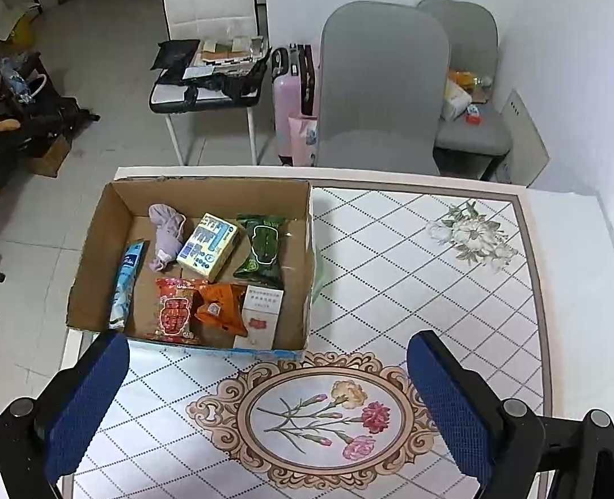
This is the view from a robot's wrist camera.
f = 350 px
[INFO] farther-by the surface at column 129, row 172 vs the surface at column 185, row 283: 0.127 m.
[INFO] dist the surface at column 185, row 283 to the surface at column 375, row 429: 0.368 m.
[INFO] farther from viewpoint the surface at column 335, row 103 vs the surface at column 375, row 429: The surface at column 335, row 103.
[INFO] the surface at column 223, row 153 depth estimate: 1.600 m.
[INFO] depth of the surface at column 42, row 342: 1.147 m.
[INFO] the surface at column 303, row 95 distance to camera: 1.175 m.
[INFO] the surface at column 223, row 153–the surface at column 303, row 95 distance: 0.586 m.
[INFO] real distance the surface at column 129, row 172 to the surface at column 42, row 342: 1.076 m.
